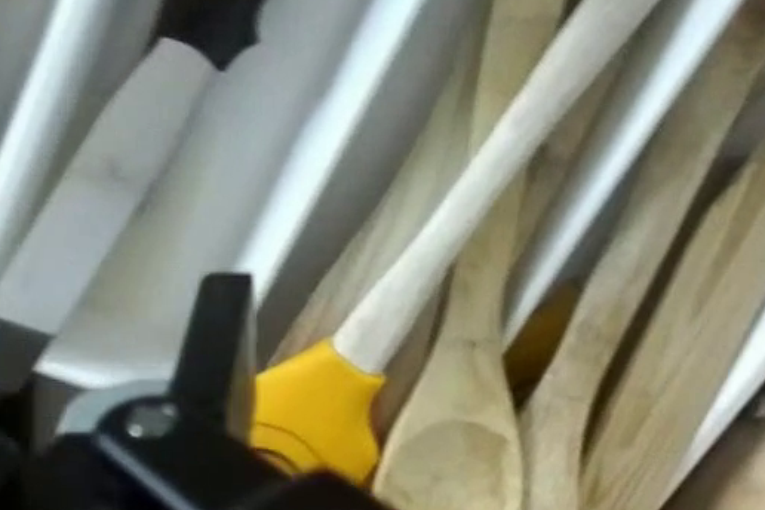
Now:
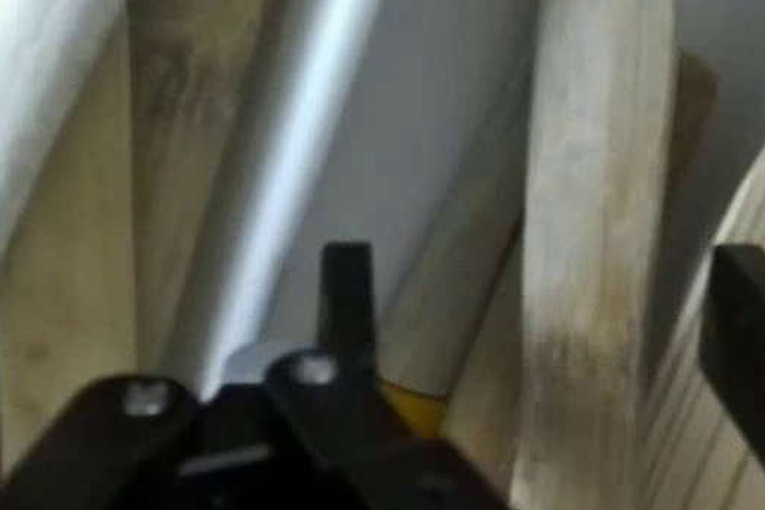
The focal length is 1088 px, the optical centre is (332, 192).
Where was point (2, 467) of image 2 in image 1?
[443, 302]
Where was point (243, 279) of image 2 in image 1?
[555, 248]
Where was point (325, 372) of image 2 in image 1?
on the gripper
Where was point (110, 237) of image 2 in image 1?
[509, 225]
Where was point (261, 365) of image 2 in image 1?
[553, 283]
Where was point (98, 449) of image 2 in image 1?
on the gripper
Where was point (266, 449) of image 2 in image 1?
on the gripper
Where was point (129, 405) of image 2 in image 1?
on the gripper
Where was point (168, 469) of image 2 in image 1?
on the gripper
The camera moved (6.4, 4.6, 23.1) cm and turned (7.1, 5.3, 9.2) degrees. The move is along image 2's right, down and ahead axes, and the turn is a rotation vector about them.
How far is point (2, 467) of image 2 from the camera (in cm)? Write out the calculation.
Same point in image 1: (443, 302)
Lens distortion: small
Corrected for the turn = (443, 302) rotated by (-7.1, -5.3, -9.2) degrees = (371, 428)
Parallax in x = 371 - 2 = 369 px
Pixels from centre = 371 - 332 = 39 px
Depth = (focal length * move right - pixels from centre * move ahead) / parallax = (1088 * 6.4 - 39 * 23.1) / 369 = (6963.2 - 900.9) / 369 = 6062.3 / 369 = 16.4 cm
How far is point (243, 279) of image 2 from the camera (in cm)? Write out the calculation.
Same point in image 1: (555, 248)
Lens distortion: small
Corrected for the turn = (555, 248) rotated by (-7.1, -5.3, -9.2) degrees = (471, 354)
Parallax in x = 471 - 243 = 228 px
Pixels from centre = 471 - 332 = 139 px
Depth = (focal length * move right - pixels from centre * move ahead) / parallax = (1088 * 6.4 - 139 * 23.1) / 228 = (6963.2 - 3210.9) / 228 = 3752.3 / 228 = 16.5 cm
